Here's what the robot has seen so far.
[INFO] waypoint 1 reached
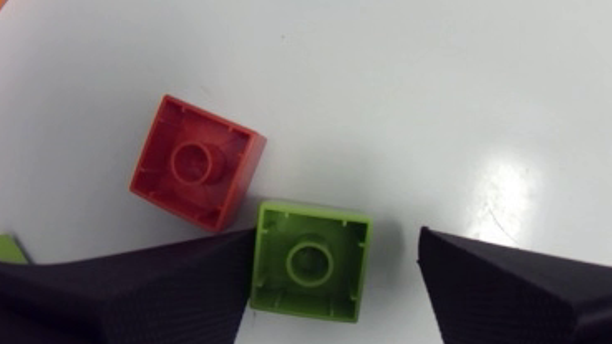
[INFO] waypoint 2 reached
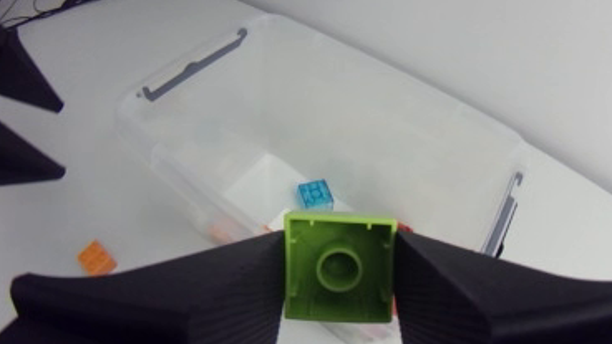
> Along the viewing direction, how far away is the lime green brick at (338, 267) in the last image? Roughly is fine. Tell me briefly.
Estimated at 4 inches.
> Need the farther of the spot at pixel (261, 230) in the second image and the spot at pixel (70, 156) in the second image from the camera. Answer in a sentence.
The spot at pixel (70, 156) in the second image sits farther back.
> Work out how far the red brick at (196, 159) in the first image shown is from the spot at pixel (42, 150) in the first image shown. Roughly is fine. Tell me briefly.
About 3 inches.
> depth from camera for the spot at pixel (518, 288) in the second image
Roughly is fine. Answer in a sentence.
I'd estimate 2 inches.
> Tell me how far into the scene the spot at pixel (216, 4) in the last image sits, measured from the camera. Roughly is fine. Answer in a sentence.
It's 27 inches away.
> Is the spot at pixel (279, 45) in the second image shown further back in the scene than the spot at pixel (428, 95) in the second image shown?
yes
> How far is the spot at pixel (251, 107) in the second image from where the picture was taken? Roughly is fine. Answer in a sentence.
That's 16 inches.
